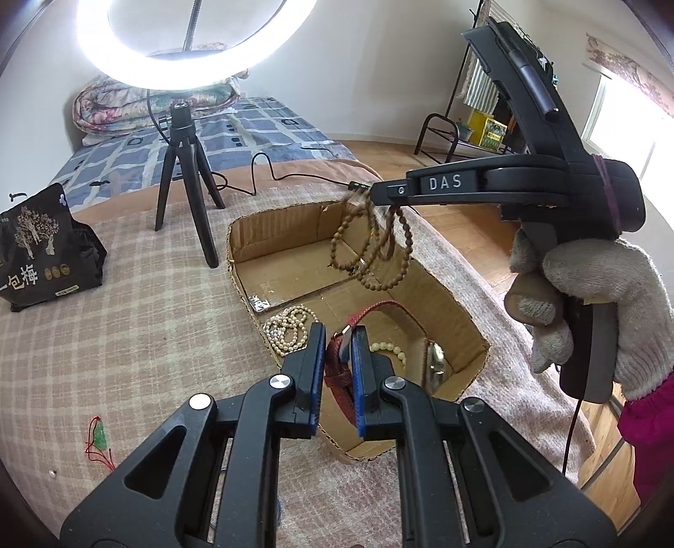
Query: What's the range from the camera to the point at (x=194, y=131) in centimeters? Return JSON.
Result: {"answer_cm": 24.5}
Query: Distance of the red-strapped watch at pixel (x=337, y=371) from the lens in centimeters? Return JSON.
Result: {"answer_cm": 10.6}
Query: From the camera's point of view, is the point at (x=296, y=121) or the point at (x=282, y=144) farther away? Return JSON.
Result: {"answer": "point at (x=296, y=121)"}
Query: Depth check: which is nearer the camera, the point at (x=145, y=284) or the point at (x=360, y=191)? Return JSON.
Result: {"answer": "point at (x=145, y=284)"}
